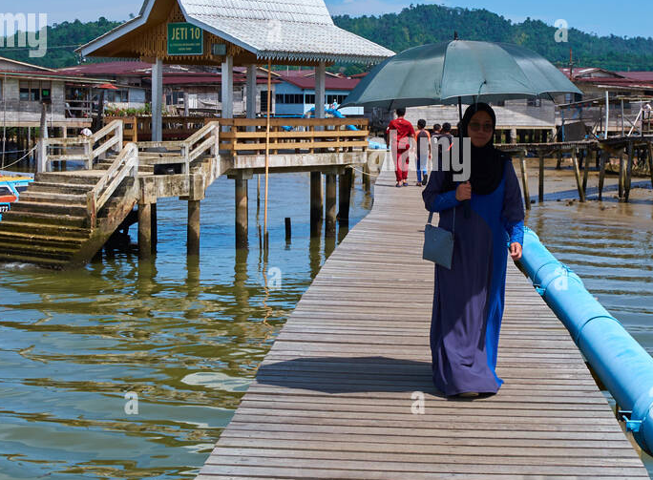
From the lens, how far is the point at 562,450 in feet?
20.2

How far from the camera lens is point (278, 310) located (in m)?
17.2

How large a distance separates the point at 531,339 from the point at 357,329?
5.36 feet

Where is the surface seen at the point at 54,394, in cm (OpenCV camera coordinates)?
(-316, 180, 1220)

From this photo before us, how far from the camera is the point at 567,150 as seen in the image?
43.2m

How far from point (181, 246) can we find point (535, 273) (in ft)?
46.0

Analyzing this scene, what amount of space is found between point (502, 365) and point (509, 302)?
2917 millimetres

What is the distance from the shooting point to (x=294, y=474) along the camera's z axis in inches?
227

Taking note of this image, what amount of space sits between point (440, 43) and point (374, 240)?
7709mm

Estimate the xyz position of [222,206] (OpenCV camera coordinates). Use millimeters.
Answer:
(-3870, -1271, 38312)

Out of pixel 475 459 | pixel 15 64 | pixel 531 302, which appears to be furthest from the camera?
pixel 15 64

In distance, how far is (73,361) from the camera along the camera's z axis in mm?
13825

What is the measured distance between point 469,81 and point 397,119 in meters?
16.6

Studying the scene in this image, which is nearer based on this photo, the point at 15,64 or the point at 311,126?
the point at 311,126

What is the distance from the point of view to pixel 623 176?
38124 millimetres

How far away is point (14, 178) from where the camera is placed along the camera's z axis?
26.2 meters

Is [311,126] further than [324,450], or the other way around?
[311,126]

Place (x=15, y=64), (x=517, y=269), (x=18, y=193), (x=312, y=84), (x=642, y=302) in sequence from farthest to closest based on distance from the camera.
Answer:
(x=312, y=84) → (x=15, y=64) → (x=18, y=193) → (x=642, y=302) → (x=517, y=269)

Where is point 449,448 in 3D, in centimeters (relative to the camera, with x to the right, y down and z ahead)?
(75, 128, 616)

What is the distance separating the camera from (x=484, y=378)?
7.23 metres

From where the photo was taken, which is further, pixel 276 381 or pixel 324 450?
pixel 276 381

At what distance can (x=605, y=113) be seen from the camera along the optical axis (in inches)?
1653

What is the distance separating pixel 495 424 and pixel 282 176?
174 feet
